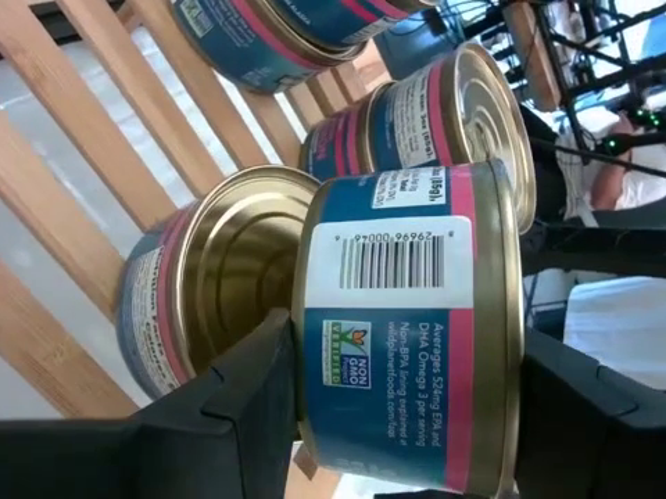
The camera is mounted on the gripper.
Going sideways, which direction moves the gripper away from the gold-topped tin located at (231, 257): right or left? Right.
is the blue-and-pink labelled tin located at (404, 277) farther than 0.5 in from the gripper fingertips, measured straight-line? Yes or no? Yes.
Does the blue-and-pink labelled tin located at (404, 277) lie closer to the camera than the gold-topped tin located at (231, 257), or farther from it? Closer.
